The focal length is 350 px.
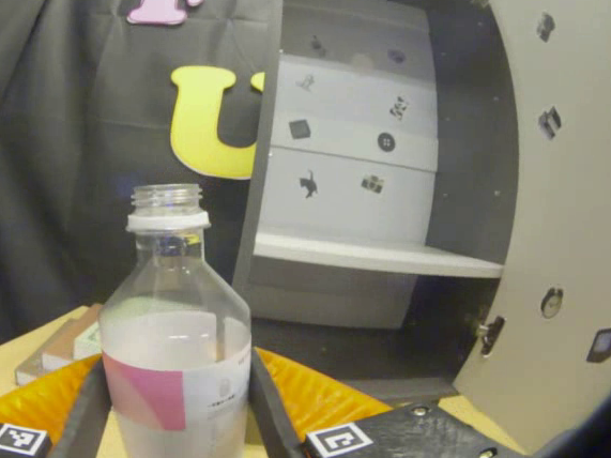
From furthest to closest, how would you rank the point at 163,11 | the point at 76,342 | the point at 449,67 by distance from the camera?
the point at 163,11 → the point at 449,67 → the point at 76,342

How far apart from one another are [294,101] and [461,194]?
1.308ft

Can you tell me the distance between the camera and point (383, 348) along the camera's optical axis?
1.990 ft

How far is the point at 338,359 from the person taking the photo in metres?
0.542

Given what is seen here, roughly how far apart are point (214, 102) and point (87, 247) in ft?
1.875

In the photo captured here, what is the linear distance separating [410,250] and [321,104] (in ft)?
1.239

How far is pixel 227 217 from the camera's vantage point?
0.811 meters

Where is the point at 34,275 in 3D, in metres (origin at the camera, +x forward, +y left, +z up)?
(0.761, 0.764, -0.189)

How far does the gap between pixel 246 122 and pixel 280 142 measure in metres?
0.205

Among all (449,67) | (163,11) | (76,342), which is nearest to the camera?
(76,342)

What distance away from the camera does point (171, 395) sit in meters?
0.103

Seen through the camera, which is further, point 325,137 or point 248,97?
point 248,97

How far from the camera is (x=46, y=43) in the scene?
2.189ft

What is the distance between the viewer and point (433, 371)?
0.515 metres

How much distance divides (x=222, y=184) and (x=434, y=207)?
502mm

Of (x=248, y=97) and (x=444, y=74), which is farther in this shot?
(x=248, y=97)

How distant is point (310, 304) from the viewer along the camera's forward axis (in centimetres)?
67.9

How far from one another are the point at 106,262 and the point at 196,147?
431mm

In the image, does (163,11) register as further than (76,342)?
Yes

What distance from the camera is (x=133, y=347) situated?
10.2 centimetres

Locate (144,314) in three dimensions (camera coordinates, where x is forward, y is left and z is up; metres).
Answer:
(0.107, 0.053, -0.035)

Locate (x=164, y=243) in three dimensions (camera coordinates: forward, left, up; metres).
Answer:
(0.116, 0.050, -0.007)

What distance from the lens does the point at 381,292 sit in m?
0.702
